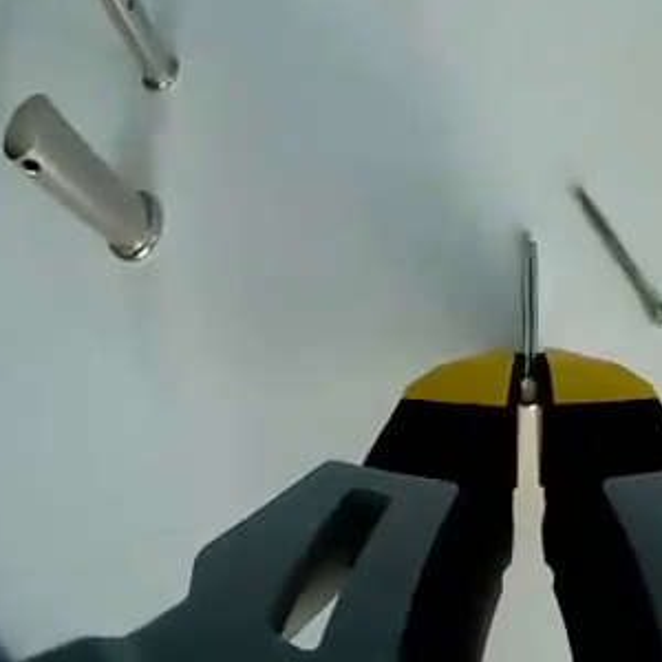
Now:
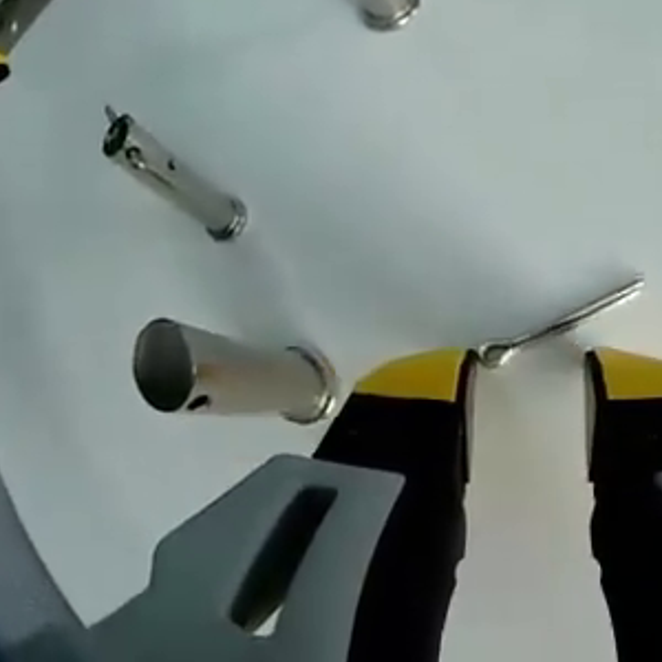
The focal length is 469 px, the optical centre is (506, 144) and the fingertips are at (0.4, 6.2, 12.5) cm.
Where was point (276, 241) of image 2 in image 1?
[186, 108]
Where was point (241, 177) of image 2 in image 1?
[192, 46]
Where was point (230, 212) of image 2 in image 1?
[164, 69]
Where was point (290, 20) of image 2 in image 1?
out of view
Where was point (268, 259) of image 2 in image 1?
[169, 118]
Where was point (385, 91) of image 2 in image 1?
[332, 29]
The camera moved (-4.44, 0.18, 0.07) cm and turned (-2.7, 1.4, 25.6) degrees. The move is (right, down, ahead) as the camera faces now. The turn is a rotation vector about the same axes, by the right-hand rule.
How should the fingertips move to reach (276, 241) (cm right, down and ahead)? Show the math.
Same point in image 1: (186, 108)
Lens distortion: too large to triangulate
Depth ≈ 14.6 cm
Right of the camera ≈ -8.0 cm
Down from the camera ≈ 3.4 cm
Offset = (right, down, depth) - fingertips = (-8.0, 3.4, 14.6) - (0.4, 6.2, 12.5) = (-8.4, -2.8, 2.1) cm
Between the fingers? no
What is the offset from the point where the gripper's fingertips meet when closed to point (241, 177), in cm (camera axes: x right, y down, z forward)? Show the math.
Same point in image 1: (192, 46)
Lens distortion: too large to triangulate
Depth ≈ 16.0 cm
Right of the camera ≈ -10.2 cm
Down from the camera ≈ 1.3 cm
Offset = (right, down, depth) - fingertips = (-10.2, 1.3, 16.0) - (0.4, 6.2, 12.5) = (-10.6, -4.9, 3.5) cm
Between the fingers? no
